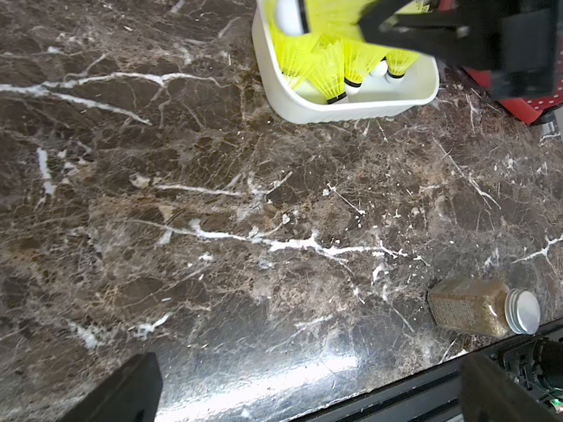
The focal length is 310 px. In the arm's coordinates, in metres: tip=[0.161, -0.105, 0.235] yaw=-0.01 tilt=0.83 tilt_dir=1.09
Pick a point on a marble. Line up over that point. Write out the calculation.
Marble: pixel (204, 202)
Going straight down, the gripper lands at: (202, 306)
Gap right in the picture ≈ -0.006 m
Gap up in the picture ≈ 0.094 m
Picture right, in the arm's axes = (cos(yaw), sin(yaw)) = (cos(-0.01), sin(-0.01)) = (1.000, -0.010)
Picture up, in the arm's axes = (-sin(yaw), cos(yaw)) = (0.010, 1.000)
Move = gap right × picture right + gap up × picture up = -0.006 × (1.000, -0.010) + 0.094 × (0.010, 1.000) = (-0.005, 0.094) m
New position = tip + move = (0.161, -0.105) + (-0.005, 0.094) = (0.156, -0.011) m
Distance to move = √((-0.005)² + 0.094²) = 0.094 m
Already lined up (within 0.02 m)? 0.094 ≥ 0.02, so no
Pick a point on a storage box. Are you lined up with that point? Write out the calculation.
Storage box: pixel (348, 111)
Going straight down, the gripper lands at: (202, 306)
Gap right in the picture ≈ 0.138 m
Gap up in the picture ≈ 0.196 m
Picture right, in the arm's axes = (cos(yaw), sin(yaw)) = (cos(-0.01), sin(-0.01)) = (1.000, -0.010)
Picture up, in the arm's axes = (-sin(yaw), cos(yaw)) = (0.010, 1.000)
Move = gap right × picture right + gap up × picture up = 0.138 × (1.000, -0.010) + 0.196 × (0.010, 1.000) = (0.140, 0.195) m
New position = tip + move = (0.161, -0.105) + (0.140, 0.195) = (0.301, 0.090) m
Distance to move = √(0.140² + 0.195²) = 0.240 m
Lined up (within 0.02 m)? 0.240 ≥ 0.02, so no
